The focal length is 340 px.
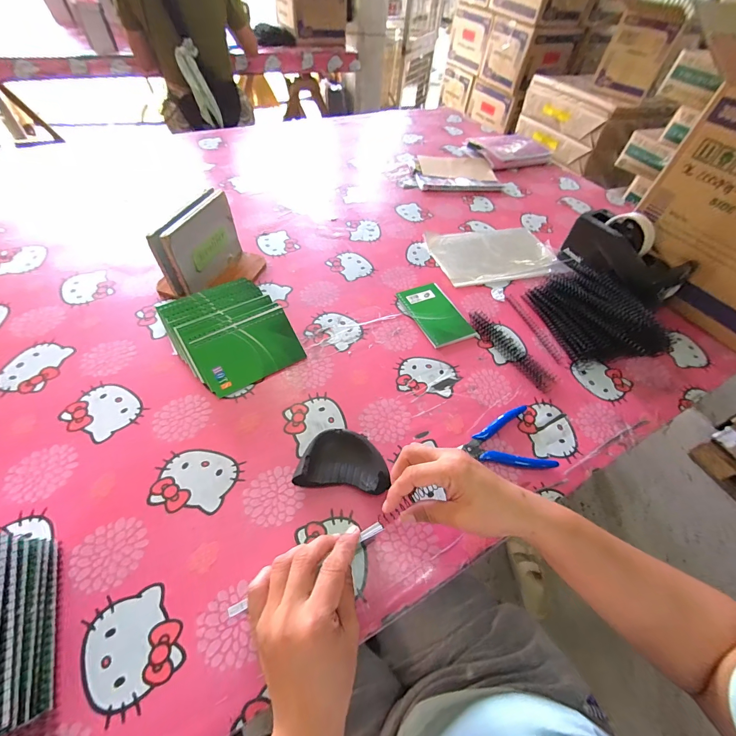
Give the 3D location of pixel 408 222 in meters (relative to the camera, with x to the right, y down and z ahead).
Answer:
(0.088, -0.321, 0.745)

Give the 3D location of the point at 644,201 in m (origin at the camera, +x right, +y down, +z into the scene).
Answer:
(0.492, -0.297, 0.602)

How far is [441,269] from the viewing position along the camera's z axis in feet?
2.119

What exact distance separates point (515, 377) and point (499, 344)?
0.062 m

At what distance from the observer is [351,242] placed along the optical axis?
67.8cm

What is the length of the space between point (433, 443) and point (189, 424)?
0.307m

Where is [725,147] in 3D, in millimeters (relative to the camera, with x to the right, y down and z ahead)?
(520, -321, 492)

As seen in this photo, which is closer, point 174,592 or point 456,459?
point 456,459

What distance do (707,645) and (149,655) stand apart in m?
0.449

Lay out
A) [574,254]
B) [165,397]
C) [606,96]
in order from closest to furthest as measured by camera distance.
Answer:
[165,397] < [574,254] < [606,96]

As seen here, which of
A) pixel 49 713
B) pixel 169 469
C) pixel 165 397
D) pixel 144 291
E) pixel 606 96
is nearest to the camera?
pixel 49 713

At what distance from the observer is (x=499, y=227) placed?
2.494 ft

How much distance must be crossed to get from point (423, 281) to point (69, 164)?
0.914 m

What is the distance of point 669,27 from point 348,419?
219.8cm

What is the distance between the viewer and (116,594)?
31.6 cm

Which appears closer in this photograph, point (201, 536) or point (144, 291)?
point (201, 536)

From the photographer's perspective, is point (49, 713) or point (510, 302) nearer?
point (49, 713)

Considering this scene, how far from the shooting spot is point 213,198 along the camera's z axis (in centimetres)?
52.5

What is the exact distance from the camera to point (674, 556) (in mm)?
1158

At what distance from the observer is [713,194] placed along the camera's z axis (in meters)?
0.522

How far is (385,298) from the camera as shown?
58.6cm

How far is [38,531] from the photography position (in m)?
0.343

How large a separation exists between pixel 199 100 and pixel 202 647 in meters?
1.699
